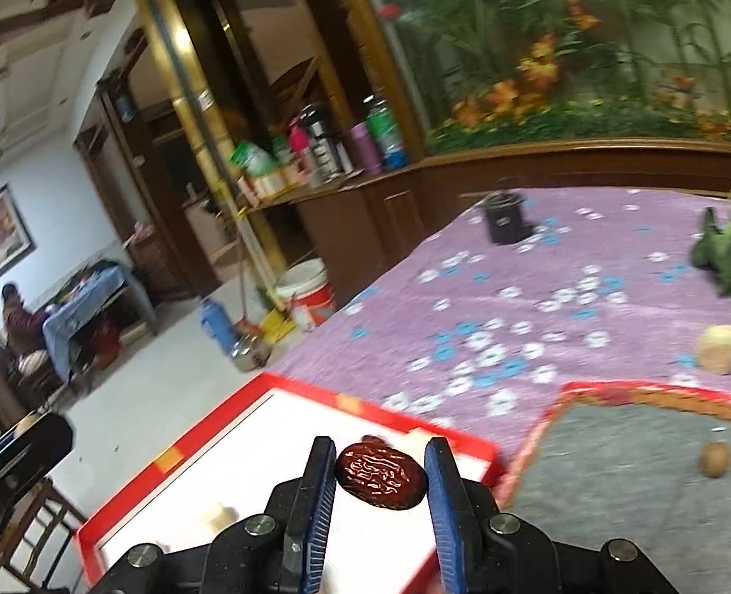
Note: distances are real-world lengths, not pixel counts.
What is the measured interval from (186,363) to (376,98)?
6.742 ft

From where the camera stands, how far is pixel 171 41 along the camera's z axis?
178.5cm

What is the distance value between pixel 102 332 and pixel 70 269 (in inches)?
56.47

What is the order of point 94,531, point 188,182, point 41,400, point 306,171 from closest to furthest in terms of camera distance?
point 94,531
point 306,171
point 41,400
point 188,182

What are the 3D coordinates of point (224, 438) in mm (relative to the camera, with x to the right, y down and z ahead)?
(-139, 135, 350)

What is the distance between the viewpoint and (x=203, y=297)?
3.71m

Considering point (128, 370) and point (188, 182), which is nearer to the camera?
point (128, 370)

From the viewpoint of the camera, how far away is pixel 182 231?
3564 mm

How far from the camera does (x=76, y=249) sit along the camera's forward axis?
390.5 centimetres

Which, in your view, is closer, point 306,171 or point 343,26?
point 343,26

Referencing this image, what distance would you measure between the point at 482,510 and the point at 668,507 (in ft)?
0.56

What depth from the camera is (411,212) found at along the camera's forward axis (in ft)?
5.23

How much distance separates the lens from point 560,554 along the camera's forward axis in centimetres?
6.3

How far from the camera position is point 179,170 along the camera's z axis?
14.889 ft

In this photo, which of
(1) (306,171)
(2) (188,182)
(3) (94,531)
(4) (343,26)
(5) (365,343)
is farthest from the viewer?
(2) (188,182)

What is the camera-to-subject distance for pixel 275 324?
233.7 cm

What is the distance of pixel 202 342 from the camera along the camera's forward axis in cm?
270.5

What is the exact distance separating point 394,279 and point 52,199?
16.955 ft

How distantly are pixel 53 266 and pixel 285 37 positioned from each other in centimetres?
386.2

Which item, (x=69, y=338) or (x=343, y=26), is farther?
(x=69, y=338)

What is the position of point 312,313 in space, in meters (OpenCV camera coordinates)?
(-0.279, 0.087, 2.069)

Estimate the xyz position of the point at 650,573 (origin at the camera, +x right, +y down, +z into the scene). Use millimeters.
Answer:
(56, 51, 47)

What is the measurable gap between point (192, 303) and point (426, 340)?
12.278 ft
